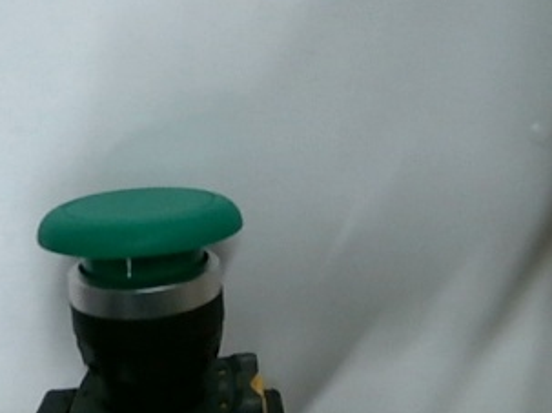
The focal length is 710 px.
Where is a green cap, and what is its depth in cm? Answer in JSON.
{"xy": [141, 237], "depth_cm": 12.7}
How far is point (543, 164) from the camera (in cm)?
15.9
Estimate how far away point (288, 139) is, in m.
0.159
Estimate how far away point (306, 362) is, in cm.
17.1
